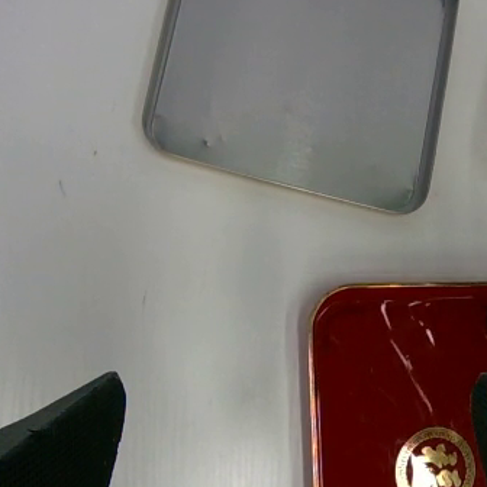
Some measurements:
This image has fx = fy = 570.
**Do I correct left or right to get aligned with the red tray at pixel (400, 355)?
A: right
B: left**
A

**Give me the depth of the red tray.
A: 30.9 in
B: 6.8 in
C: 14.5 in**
C

